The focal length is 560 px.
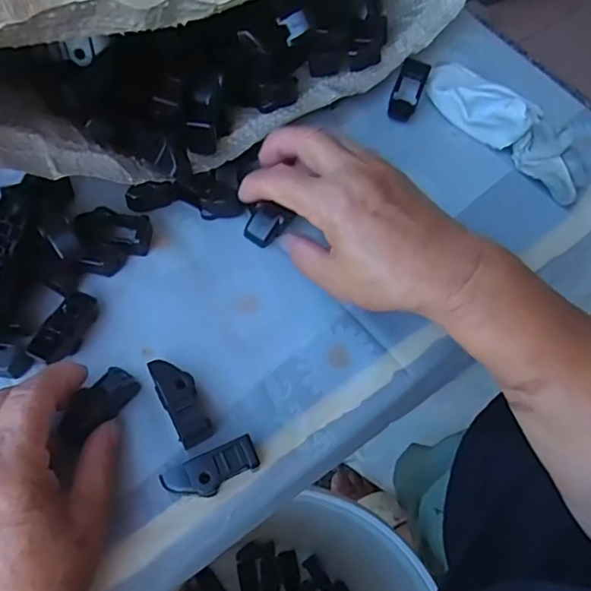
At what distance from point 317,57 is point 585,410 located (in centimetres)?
30.0

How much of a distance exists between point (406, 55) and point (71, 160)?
280mm

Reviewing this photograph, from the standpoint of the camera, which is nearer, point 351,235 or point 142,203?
point 351,235

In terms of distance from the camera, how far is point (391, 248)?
0.29m

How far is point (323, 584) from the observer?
723 mm

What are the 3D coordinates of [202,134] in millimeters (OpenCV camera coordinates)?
(-59, -102, 353)

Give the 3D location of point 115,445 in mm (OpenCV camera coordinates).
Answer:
(-95, 79, 296)

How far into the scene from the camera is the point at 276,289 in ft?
1.19

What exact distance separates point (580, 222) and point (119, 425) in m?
0.35

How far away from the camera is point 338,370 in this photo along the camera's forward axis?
339mm

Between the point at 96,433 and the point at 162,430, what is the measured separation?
0.123 feet

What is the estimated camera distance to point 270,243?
1.228 ft

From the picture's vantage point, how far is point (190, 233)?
0.38 metres

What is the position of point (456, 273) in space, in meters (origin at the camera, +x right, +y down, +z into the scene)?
(0.083, -0.012, 0.290)

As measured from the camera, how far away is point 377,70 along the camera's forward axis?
17.46 inches

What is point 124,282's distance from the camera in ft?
1.16

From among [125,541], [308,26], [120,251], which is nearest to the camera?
[125,541]

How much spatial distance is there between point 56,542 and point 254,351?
0.478 ft

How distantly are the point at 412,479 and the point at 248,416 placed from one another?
12.48 inches

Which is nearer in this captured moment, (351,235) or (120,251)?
(351,235)

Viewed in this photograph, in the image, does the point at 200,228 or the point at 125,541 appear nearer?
the point at 125,541

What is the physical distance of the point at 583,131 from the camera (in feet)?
1.51

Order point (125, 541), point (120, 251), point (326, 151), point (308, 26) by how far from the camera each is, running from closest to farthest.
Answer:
1. point (125, 541)
2. point (326, 151)
3. point (120, 251)
4. point (308, 26)
